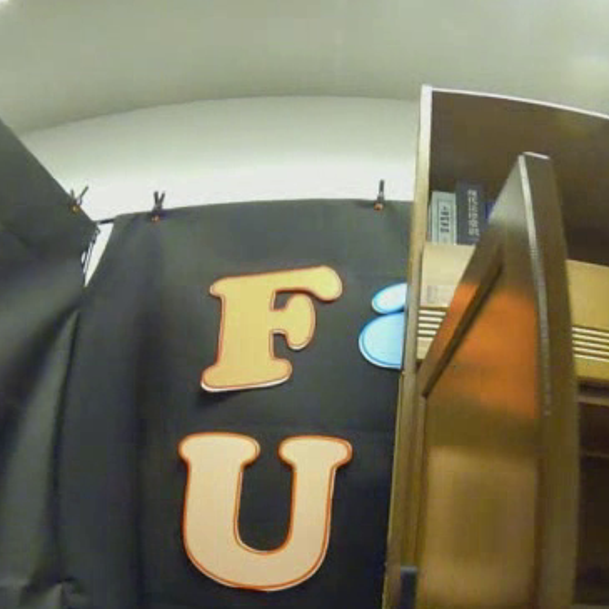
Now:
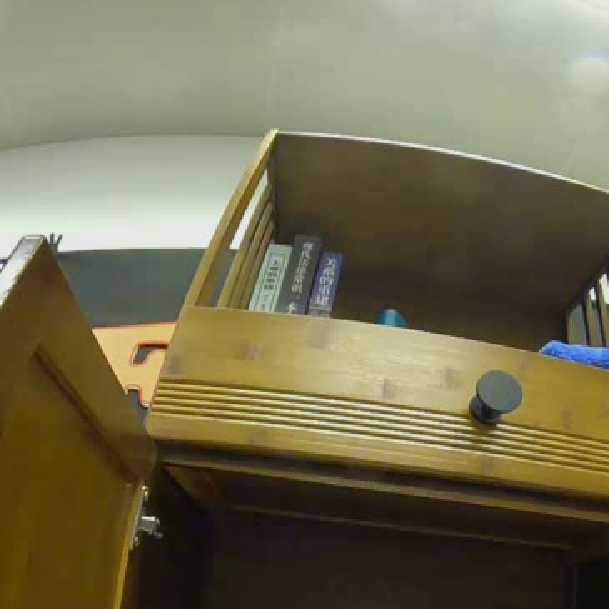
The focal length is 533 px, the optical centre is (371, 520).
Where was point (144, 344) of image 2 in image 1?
[281, 290]
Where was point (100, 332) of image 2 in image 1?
[231, 281]
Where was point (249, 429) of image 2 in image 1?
hidden
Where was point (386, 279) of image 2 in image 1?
hidden
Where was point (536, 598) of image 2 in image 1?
out of view
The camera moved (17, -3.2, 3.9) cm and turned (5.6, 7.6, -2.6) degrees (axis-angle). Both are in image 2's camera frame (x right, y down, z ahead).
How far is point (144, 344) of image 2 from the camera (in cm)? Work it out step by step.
Same point in image 1: (281, 290)
Lens distortion: too large to triangulate
Depth ≈ 93.5 cm
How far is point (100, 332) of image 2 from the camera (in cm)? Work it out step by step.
Same point in image 1: (231, 281)
Lens distortion: too large to triangulate
Depth ≈ 93.7 cm
